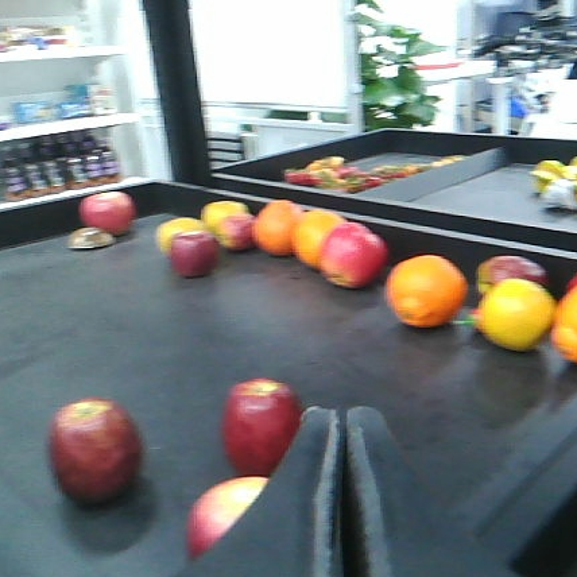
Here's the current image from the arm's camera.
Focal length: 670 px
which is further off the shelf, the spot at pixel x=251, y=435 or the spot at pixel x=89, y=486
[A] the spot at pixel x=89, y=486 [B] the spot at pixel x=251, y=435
B

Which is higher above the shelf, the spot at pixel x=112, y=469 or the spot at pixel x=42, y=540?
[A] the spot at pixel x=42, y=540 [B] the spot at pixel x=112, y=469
B

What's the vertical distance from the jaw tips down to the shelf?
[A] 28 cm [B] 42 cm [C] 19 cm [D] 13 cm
A

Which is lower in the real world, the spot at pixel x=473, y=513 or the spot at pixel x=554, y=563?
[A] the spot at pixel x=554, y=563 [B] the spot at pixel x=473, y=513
A

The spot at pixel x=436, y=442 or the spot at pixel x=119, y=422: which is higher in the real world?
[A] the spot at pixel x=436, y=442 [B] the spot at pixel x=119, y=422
B

